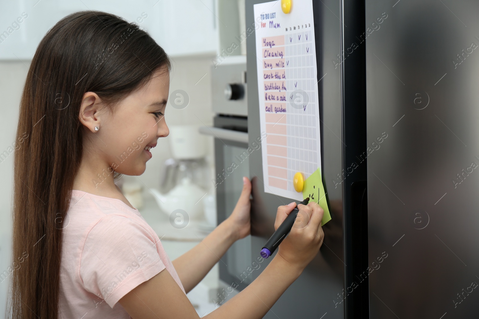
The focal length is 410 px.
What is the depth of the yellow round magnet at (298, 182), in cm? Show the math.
Endpoints: (298, 172), (298, 192)
Physical size ≈ 3.3 cm
Apparent size = 192 − 172 = 20 px
Distance = focal length × physical size / apparent size = 410 × 3.3 / 20 = 67.7 cm
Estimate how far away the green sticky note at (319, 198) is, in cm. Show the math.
Endpoints: (311, 174), (322, 225)
Physical size ≈ 8.2 cm
Apparent size = √((322 − 311)² + (225 − 174)²) = 52 px
Distance = focal length × physical size / apparent size = 410 × 8.2 / 52 = 64.7 cm
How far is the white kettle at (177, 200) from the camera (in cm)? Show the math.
Endpoints: (150, 192), (205, 192)
Physical size ≈ 22.9 cm
Apparent size = 205 − 150 = 55 px
Distance = focal length × physical size / apparent size = 410 × 22.9 / 55 = 170.7 cm
